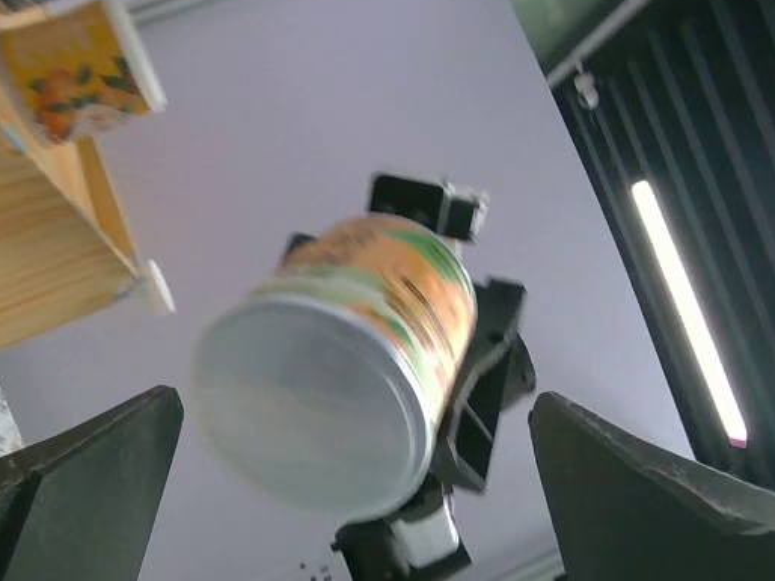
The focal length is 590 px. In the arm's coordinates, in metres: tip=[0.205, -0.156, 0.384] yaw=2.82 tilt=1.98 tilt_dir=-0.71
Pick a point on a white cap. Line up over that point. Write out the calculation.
White cap: pixel (309, 402)
Spot straight below the gripper: (348, 396)
Gap right in the image: about -0.007 m
Gap up in the image: about 0.019 m
Image right, in the arm's axes = (cos(yaw), sin(yaw)) = (cos(2.82), sin(2.82)) = (-0.949, 0.316)
Image up, in the arm's axes = (-sin(yaw), cos(yaw)) = (-0.316, -0.949)
Move = gap right * image right + gap up * image up = -0.007 * (-0.949, 0.316) + 0.019 * (-0.316, -0.949) = (0.001, -0.020) m
Goal = tip + move = (0.205, -0.156) + (0.001, -0.020) = (0.206, -0.176) m
Distance to move = sqrt(0.001^2 + (-0.020)^2) = 0.02002 m
Lined up before moving (within 0.02 m)? 0.02002 >= 0.02, so no
